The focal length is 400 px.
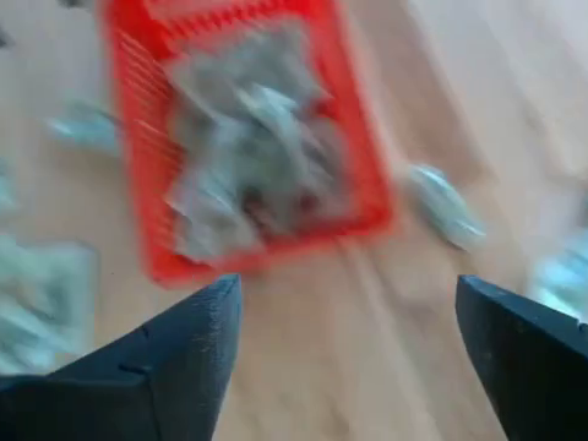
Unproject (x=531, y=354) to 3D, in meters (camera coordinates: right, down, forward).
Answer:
(0.045, 0.026, 0.073)

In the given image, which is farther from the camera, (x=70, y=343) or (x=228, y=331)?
(x=70, y=343)

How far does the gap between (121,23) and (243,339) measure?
7.08 inches

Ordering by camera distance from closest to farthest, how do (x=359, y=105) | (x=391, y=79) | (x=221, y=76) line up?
(x=359, y=105), (x=221, y=76), (x=391, y=79)

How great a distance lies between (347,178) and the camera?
0.760 ft

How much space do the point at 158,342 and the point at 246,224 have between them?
0.157m

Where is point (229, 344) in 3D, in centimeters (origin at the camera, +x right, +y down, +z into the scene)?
(-1.5, 3.0, 9.6)

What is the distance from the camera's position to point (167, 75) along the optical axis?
234 mm

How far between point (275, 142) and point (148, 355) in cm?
16.1

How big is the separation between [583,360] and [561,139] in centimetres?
22.0

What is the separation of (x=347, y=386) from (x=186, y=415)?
0.541 ft

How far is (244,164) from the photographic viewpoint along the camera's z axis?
8.57 inches

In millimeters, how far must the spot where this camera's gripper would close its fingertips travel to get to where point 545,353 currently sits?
49

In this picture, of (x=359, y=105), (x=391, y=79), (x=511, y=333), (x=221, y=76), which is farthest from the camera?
(x=391, y=79)

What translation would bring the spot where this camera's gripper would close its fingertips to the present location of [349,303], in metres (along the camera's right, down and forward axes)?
(0.016, 0.029, 0.119)

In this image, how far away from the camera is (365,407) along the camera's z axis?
21.8 centimetres

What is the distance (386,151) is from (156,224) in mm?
138

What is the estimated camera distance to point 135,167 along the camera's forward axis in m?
0.186

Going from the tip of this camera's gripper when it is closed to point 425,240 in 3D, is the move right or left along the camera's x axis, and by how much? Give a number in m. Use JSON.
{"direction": "right", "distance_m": 0.061}

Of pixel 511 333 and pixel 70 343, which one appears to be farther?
pixel 70 343

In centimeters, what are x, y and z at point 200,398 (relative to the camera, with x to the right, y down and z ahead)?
(-1.8, 3.5, 7.9)

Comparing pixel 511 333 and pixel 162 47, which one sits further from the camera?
pixel 162 47

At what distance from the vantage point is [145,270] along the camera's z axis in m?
0.239

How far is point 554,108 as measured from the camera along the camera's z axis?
23.6 cm

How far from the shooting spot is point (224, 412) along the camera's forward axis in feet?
0.731

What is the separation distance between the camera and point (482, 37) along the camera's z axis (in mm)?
246

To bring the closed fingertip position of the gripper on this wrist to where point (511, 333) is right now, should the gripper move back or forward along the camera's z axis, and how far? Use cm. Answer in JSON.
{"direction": "back", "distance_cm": 3.0}
